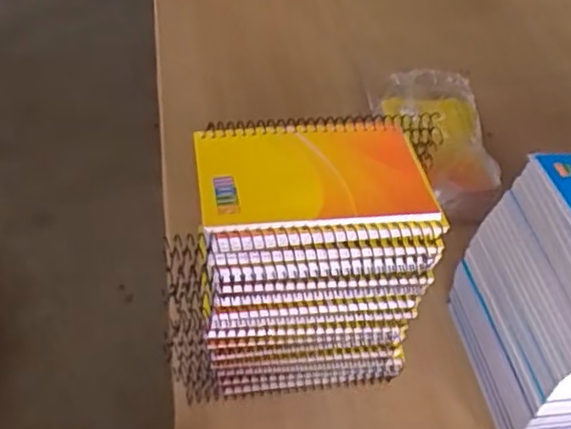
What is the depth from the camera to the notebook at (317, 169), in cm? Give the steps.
Opposite edges: (196, 181), (425, 170)
Physical size parallel to the image plane ≈ 13.9 cm
Size in pixels = sqrt((425 - 196)^2 + (181 - 170)^2) = 229 px
Focal length ≈ 640 px
Depth = focal length * physical size / size in pixels = 640 * 13.9 / 229 = 38.8 cm
